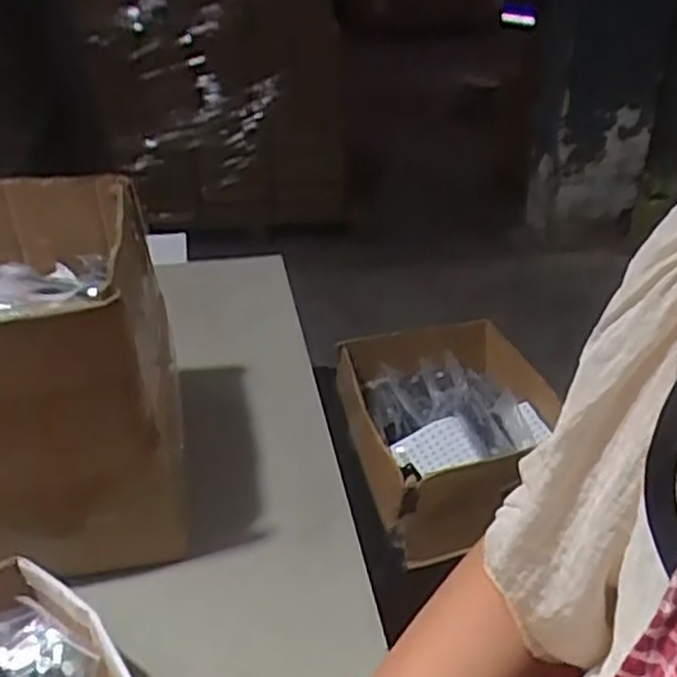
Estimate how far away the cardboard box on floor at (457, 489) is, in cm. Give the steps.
Edge pixels: (448, 324), (448, 561)
Real span ≈ 32.3 cm
Span in the image = 561 − 324 = 237 px
Focal length ≈ 790 px
Distance from the camera = focal length × real span ÷ span in the image = 790 × 32.3 ÷ 237 = 107.7 cm
